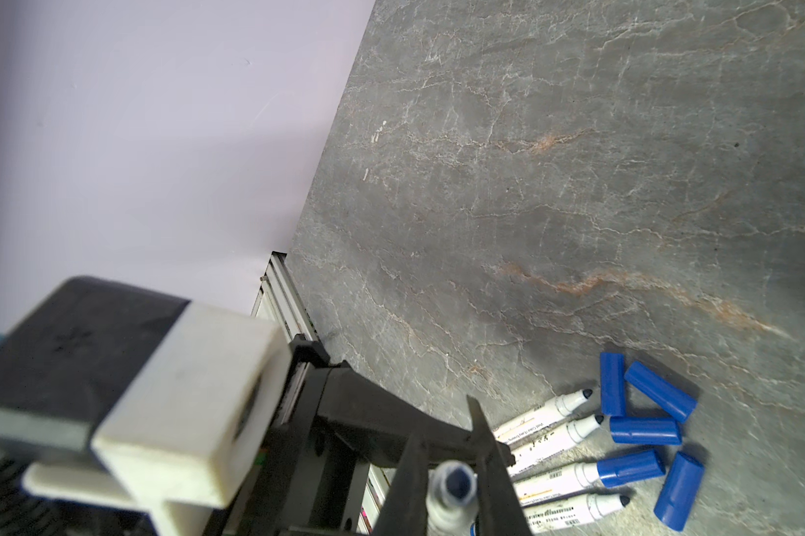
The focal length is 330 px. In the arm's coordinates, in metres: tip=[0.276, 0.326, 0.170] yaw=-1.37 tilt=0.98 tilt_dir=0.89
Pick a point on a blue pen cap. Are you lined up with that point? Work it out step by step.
Blue pen cap: pixel (611, 361)
Going straight down, the gripper lands at: (612, 394)
Error right in the picture ≈ 0.002 m
Error up in the picture ≈ 0.018 m
Picture right, in the arm's axes = (cos(yaw), sin(yaw)) = (cos(-1.37), sin(-1.37)) = (0.199, -0.980)
Picture up, in the arm's axes = (-sin(yaw), cos(yaw)) = (0.980, 0.199)
Move = error right * picture right + error up * picture up = 0.002 * (0.199, -0.980) + 0.018 * (0.980, 0.199) = (0.018, 0.002) m
New position = tip + move = (0.276, 0.326) + (0.018, 0.002) = (0.294, 0.328) m
Distance to move = sqrt(0.018^2 + 0.002^2) = 0.018 m
Lined up (within 0.02 m)? 0.018 < 0.02, so yes
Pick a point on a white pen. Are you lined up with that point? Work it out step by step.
White pen: pixel (559, 406)
Going straight down, the gripper lands at: (612, 394)
Error right in the picture ≈ -0.035 m
Error up in the picture ≈ -0.009 m
Picture right, in the arm's axes = (cos(yaw), sin(yaw)) = (cos(-1.37), sin(-1.37)) = (0.199, -0.980)
Picture up, in the arm's axes = (-sin(yaw), cos(yaw)) = (0.980, 0.199)
Move = error right * picture right + error up * picture up = -0.035 * (0.199, -0.980) + (-0.009) * (0.980, 0.199) = (-0.016, 0.033) m
New position = tip + move = (0.276, 0.326) + (-0.016, 0.033) = (0.260, 0.359) m
Distance to move = sqrt((-0.016)^2 + 0.033^2) = 0.037 m
Lined up (within 0.02 m)? 0.037 >= 0.02, so no
